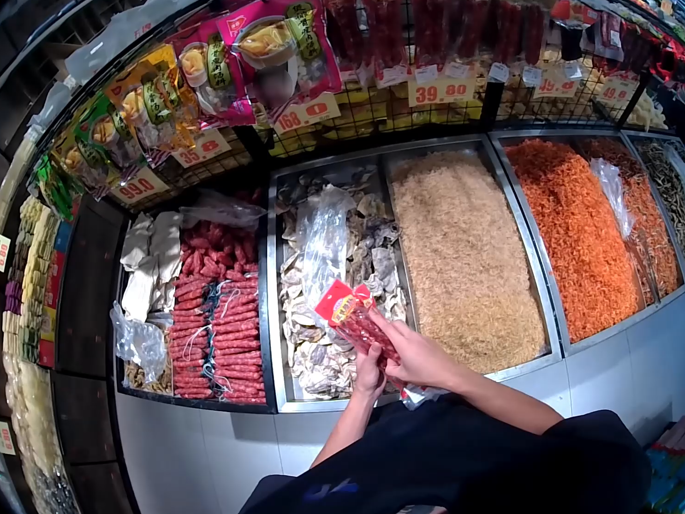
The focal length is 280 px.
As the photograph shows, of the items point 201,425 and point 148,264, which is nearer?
point 148,264

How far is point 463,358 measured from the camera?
0.643m

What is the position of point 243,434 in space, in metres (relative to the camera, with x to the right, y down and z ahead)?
(-0.687, 1.196, 1.568)

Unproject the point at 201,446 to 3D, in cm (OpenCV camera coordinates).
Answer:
(-116.2, 151.8, 170.1)

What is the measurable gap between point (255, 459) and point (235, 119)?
1964 millimetres

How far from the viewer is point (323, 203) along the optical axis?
0.704 meters

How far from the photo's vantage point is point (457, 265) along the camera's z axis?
26.83 inches

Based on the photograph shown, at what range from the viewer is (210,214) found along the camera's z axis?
908mm

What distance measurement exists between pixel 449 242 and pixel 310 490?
628 mm

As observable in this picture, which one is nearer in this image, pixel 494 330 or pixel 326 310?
pixel 326 310

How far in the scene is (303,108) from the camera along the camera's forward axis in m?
0.767

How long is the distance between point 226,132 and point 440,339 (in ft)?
3.139

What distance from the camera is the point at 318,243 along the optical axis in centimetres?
67.2

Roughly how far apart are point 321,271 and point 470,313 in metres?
0.376

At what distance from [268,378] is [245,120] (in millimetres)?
657

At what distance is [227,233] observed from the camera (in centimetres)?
88.4

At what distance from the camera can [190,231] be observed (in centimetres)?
96.2

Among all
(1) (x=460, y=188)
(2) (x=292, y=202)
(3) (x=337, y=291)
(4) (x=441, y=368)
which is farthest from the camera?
(2) (x=292, y=202)

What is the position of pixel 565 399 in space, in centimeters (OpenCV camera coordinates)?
(137.6, 91.5, 119.3)

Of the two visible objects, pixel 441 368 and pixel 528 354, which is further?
pixel 528 354

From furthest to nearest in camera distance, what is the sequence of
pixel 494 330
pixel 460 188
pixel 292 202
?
pixel 292 202, pixel 460 188, pixel 494 330

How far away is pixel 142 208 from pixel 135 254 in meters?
0.249

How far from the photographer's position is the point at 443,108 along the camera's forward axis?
877mm
